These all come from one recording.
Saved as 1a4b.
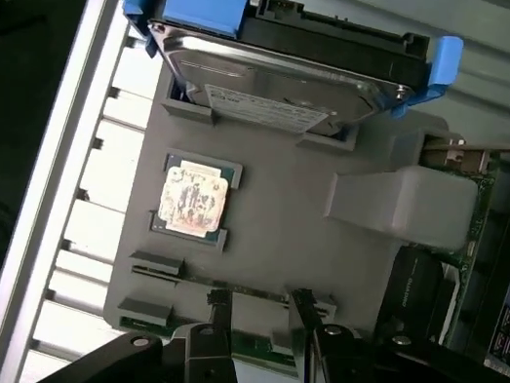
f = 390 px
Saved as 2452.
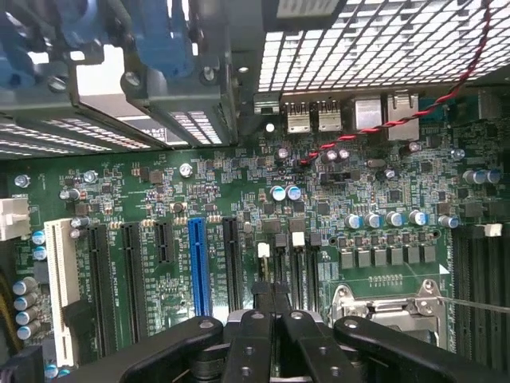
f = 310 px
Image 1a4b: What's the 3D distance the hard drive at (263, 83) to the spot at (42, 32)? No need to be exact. Around 1161 mm
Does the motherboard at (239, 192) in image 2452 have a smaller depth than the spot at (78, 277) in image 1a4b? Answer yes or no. Yes
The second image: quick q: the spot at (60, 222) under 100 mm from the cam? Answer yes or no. No
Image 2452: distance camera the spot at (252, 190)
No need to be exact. Around 195 mm
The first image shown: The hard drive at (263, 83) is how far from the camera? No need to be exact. Around 156 mm
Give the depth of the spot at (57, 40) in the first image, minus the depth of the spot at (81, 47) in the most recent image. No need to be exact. 975 mm
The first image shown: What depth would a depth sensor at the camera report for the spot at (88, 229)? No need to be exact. Around 282 mm
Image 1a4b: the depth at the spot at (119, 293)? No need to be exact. Around 279 mm
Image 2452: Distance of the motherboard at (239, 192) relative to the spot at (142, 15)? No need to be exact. Around 132 mm
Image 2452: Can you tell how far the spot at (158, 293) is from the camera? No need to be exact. Around 196 mm
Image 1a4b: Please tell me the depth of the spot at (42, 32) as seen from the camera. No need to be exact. Around 1056 mm
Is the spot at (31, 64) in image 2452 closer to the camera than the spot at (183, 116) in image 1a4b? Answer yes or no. Yes
